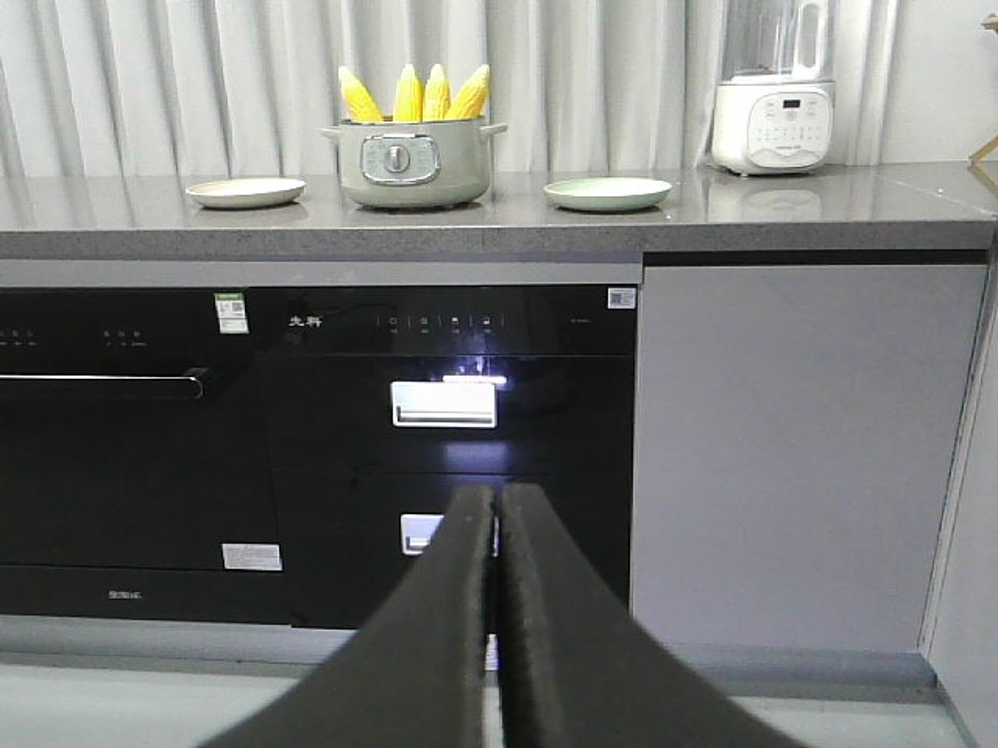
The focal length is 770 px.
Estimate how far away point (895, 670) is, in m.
1.297
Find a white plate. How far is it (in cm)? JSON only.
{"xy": [258, 190], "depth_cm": 134.9}
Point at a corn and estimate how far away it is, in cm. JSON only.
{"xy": [362, 108], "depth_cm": 142.6}
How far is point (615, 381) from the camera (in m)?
1.177
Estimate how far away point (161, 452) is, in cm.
128.8
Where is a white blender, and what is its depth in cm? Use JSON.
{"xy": [777, 86], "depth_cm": 138.1}
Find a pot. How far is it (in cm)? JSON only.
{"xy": [396, 164], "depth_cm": 123.4}
